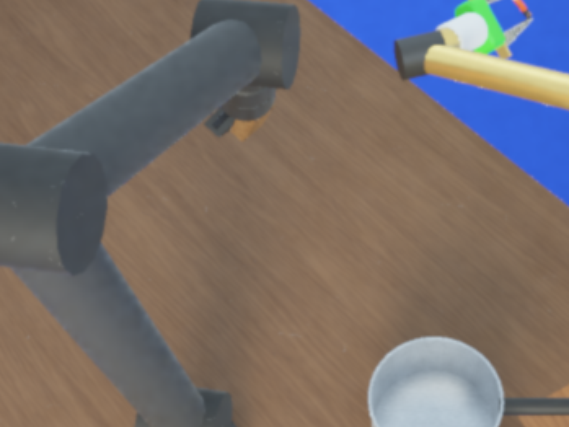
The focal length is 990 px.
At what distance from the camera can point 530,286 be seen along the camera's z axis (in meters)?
1.414

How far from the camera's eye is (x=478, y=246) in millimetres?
1460

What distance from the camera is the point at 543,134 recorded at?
2663 mm

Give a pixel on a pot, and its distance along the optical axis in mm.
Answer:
(449, 406), 1320 mm

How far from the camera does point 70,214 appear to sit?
2.277ft

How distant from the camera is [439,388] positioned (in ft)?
4.382

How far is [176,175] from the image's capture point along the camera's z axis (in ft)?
5.220

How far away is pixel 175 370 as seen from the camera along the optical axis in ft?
3.391
